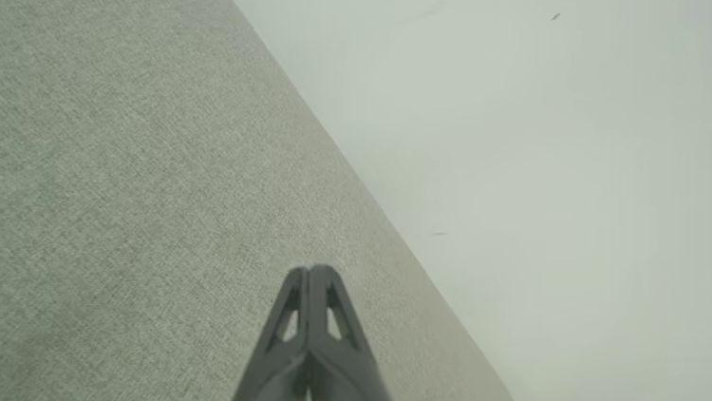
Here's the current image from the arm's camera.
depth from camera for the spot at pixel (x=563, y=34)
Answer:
58.3 centimeters.
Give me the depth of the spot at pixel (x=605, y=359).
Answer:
77.9 centimeters.
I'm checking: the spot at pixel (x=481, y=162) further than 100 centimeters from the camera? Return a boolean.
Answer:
False
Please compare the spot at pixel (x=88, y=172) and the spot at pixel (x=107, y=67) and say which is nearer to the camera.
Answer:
The spot at pixel (x=88, y=172).
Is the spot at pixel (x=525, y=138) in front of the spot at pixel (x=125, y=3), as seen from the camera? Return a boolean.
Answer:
False
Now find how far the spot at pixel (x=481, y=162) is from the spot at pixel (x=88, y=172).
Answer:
54.4 centimeters.
